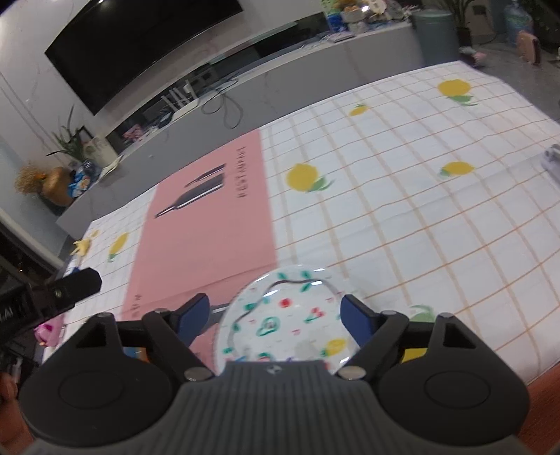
Determine whether point column 240, row 208 or the tablecloth at column 420, row 228 is closer to the camera. tablecloth at column 420, row 228
Checking: how far is the white plate at column 291, row 315 from my camera right now? Report lengths in cm. 23.4
Could you figure out which of point column 74, row 212 and point column 397, row 186 is farther away? point column 74, row 212
Does the camera see point column 242, row 62 at a greater distance than point column 303, row 314? Reply YES or NO. YES.
Find the distance between point column 360, row 128 and the camera. Report lengths in cm. 38.6
what depth is point column 200, row 216 at
Report lengths in cm. 42.8
